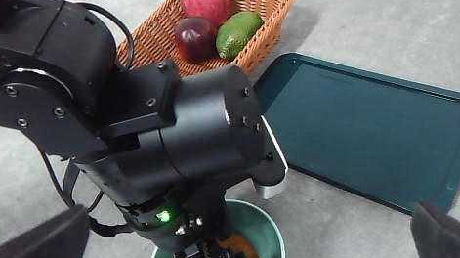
Operator: Would the dark tray at (393,141) have to move leftward in the picture to reach its centre?
Options: no | yes
Robot: yes
Operator: Were the dark tray at (393,141) exchanged with an item placed at the very middle of the picture, in which direction, left or right, would the dark tray at (393,141) be carried?
Options: right | left
Robot: left
